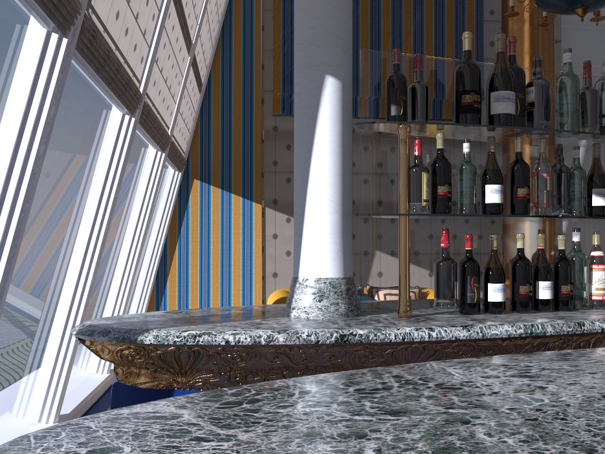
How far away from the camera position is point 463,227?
185 cm

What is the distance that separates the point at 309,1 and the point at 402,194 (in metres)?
0.63

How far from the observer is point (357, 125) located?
5.40 ft

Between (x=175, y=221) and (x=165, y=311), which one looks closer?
(x=165, y=311)

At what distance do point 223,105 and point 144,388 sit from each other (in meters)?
5.86

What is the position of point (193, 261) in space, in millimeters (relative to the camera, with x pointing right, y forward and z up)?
(-1309, 6931, -414)

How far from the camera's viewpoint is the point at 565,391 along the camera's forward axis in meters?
0.81

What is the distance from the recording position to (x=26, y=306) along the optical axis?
872 inches

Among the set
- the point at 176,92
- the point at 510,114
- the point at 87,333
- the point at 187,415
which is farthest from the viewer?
the point at 176,92

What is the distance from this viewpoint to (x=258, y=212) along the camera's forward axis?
703 centimetres

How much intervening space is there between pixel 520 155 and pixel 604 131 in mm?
345

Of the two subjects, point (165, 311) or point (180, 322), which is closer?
point (180, 322)

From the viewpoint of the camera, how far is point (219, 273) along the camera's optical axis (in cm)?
696

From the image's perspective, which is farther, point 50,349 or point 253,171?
point 50,349

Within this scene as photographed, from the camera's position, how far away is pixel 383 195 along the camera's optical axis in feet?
5.83

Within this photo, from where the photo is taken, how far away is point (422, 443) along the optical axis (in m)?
0.59

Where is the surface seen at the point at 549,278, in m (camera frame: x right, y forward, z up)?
(0.77, 1.78, -0.16)

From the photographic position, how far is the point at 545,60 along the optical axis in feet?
18.4

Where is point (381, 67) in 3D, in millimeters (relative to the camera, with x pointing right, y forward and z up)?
(245, 1787, 494)

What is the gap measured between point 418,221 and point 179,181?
17.8 ft

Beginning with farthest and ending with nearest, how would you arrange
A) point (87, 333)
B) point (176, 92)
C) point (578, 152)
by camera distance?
point (176, 92)
point (578, 152)
point (87, 333)

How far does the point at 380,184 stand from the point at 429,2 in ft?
20.4

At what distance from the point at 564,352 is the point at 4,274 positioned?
86.1 inches
